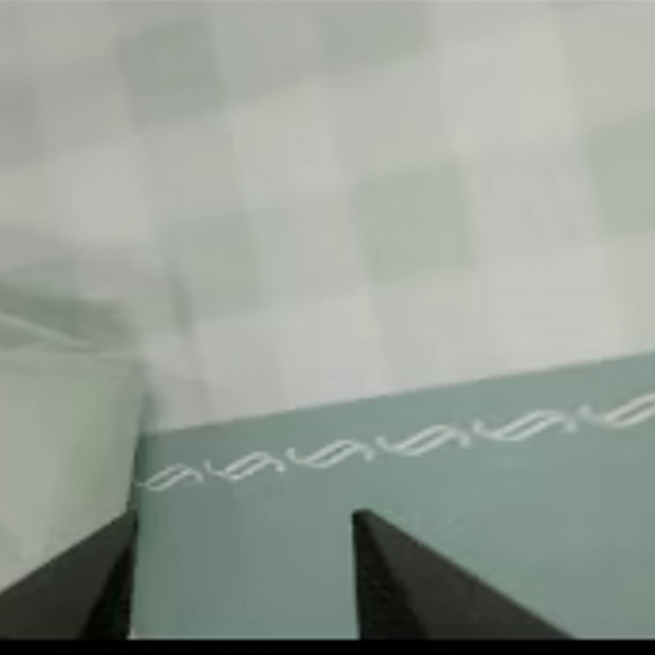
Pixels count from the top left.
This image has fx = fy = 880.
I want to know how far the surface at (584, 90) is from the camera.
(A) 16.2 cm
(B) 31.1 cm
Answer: B
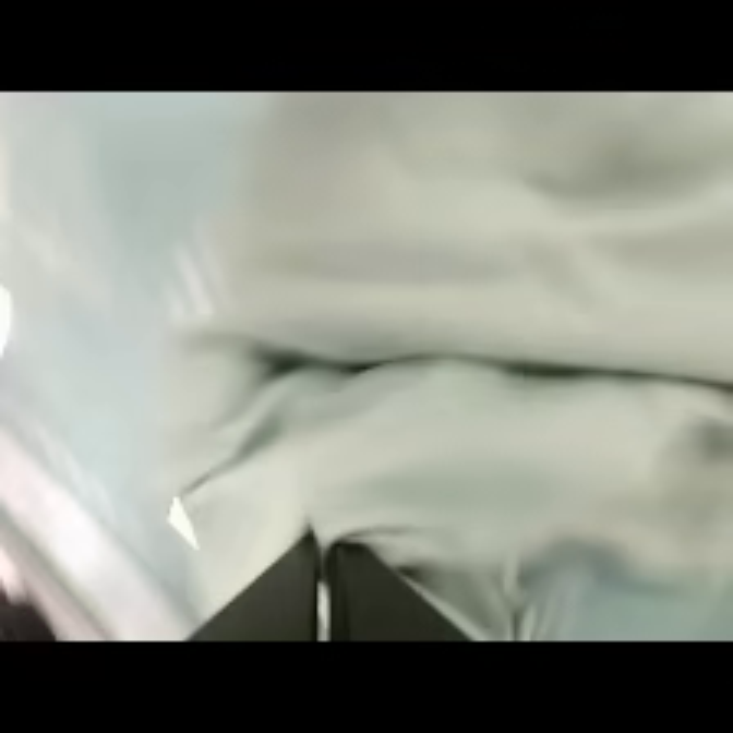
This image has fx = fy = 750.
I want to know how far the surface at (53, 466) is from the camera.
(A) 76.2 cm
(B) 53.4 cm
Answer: B
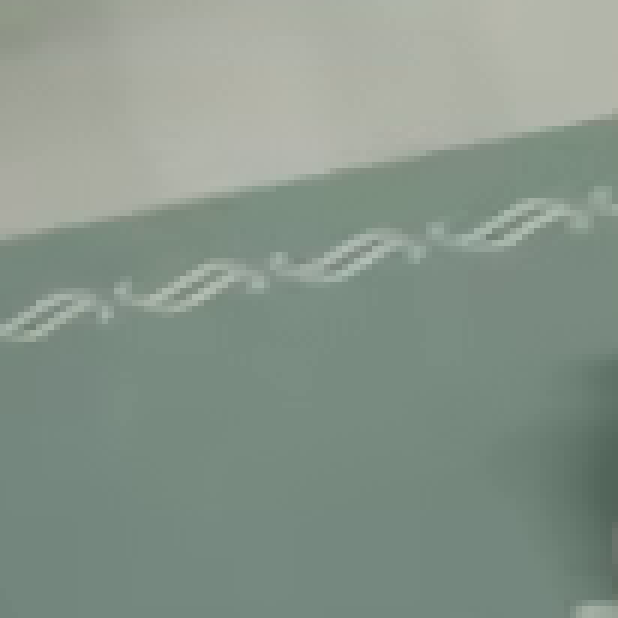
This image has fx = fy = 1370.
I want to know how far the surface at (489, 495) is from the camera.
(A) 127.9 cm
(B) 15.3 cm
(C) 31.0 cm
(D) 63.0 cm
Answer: C
